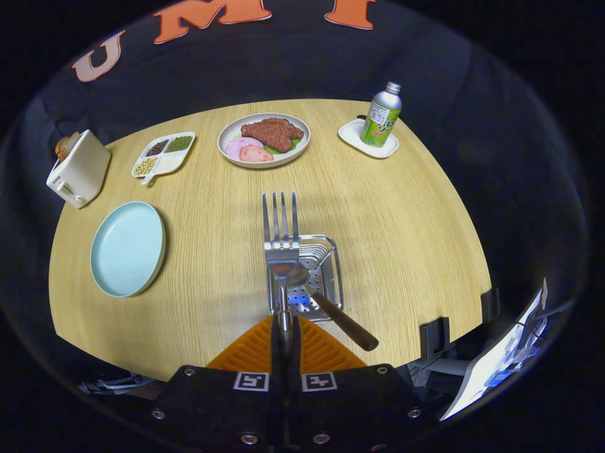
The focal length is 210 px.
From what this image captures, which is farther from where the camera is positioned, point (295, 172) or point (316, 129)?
point (316, 129)

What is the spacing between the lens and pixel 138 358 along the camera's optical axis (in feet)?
0.695

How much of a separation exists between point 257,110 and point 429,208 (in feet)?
1.829

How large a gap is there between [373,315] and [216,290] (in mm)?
253

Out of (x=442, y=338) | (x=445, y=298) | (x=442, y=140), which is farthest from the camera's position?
(x=442, y=140)

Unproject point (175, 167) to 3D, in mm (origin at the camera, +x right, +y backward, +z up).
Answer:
(-281, -386, 158)

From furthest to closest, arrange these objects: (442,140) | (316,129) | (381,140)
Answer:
1. (442,140)
2. (316,129)
3. (381,140)

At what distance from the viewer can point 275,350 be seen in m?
0.090

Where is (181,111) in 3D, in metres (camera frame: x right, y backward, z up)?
(-0.442, -0.566, 0.509)

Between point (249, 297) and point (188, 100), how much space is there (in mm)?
766

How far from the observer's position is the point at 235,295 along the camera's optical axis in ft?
0.951

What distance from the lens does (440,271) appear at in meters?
0.318

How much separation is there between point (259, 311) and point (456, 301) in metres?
0.366

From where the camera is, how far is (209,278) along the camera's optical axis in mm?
300

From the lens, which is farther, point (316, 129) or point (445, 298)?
point (316, 129)

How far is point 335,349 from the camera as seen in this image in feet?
0.300

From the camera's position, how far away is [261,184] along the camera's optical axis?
382 millimetres

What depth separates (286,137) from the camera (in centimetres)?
40.6

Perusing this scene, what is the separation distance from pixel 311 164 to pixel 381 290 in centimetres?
30.5

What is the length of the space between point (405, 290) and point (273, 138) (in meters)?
0.427

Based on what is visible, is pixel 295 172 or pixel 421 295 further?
pixel 295 172

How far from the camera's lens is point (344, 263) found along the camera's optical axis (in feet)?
1.054

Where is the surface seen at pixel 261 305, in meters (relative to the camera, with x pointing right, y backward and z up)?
(-0.061, -0.285, -0.136)
